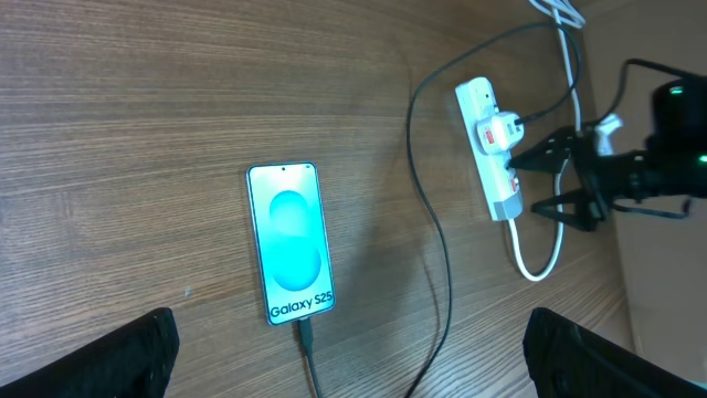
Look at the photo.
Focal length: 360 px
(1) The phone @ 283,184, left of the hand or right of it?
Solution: Confirmed: left.
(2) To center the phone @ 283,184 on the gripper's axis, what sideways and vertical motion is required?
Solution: It's 66 mm to the left and 62 mm down in the gripper's frame.
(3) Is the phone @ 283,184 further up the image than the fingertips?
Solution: Yes.
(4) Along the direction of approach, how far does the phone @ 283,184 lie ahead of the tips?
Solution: About 236 mm along the axis.
